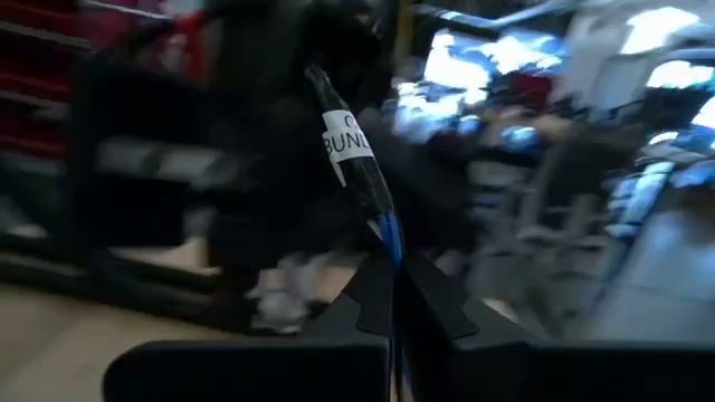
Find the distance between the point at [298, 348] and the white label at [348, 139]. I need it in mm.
Straight line: 81 mm.
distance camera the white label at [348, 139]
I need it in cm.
About 10.8 cm from the camera.
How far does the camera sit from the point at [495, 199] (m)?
Its depth is about 2.186 m.
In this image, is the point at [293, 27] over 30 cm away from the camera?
No
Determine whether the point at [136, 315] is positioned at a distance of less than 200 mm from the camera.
No
